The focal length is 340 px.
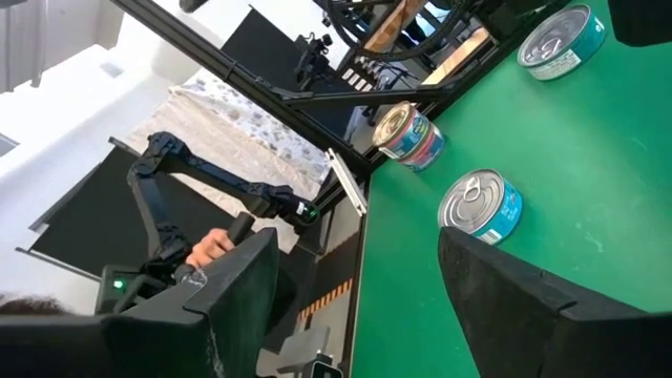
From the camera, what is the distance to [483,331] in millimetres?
81

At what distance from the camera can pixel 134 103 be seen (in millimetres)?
3504

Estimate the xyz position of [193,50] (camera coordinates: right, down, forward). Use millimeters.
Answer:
(-248, -241, 603)

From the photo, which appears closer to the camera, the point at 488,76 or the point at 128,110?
the point at 488,76

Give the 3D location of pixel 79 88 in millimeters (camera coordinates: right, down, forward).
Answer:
(-2518, -970, 3345)

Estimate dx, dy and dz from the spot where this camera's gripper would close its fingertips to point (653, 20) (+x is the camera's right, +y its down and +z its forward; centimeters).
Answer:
(15.1, -10.2, 6.2)

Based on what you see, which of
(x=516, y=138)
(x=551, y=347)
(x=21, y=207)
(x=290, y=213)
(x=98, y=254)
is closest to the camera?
(x=551, y=347)

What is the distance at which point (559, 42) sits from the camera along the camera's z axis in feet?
1.279

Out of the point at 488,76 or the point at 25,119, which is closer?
the point at 488,76

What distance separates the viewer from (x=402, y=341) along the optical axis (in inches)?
14.98

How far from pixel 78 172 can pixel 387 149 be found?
344.9cm

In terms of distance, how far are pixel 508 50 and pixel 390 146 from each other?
237mm

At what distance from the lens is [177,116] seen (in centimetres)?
299.2

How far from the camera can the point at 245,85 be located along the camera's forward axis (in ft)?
2.086

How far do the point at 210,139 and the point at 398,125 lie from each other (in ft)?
9.254

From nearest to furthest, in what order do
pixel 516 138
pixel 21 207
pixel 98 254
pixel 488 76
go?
pixel 516 138, pixel 488 76, pixel 98 254, pixel 21 207

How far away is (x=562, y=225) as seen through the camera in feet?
0.978

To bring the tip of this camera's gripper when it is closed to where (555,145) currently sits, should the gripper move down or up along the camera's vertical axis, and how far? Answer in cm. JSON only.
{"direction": "up", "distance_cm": 6.1}

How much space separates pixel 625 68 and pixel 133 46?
4268 mm

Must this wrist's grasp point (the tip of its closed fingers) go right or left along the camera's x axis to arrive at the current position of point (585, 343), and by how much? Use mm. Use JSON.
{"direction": "right", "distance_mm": 29}

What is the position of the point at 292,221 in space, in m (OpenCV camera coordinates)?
(-0.105, 0.087, 0.875)

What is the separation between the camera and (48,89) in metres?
3.234

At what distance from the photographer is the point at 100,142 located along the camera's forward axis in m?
3.219

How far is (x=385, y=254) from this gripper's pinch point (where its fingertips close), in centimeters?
41.4

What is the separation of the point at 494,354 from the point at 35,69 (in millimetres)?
4390

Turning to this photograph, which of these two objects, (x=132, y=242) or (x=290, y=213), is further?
(x=132, y=242)

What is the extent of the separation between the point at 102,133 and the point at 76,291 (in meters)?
1.478
